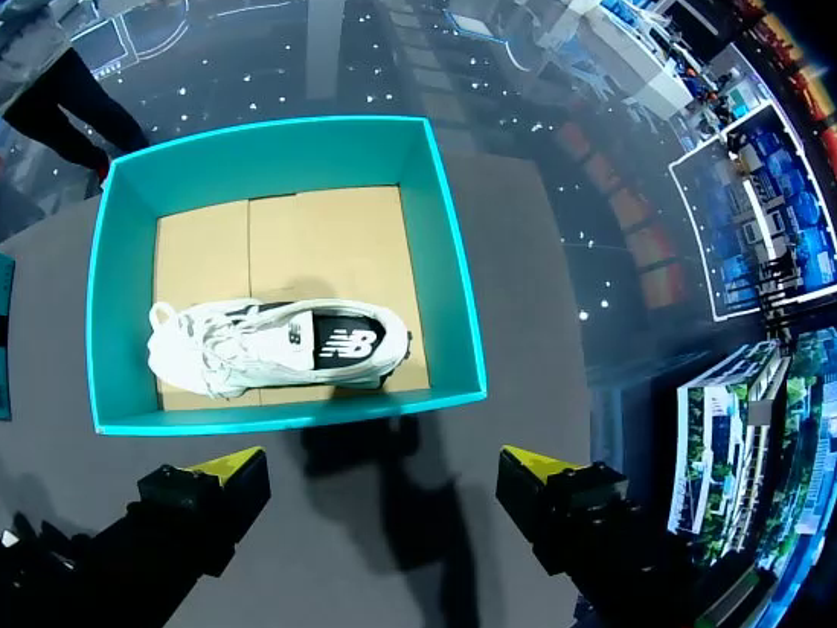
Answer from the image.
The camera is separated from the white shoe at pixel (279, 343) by 282 millimetres.
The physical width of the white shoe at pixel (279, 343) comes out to 79 millimetres.
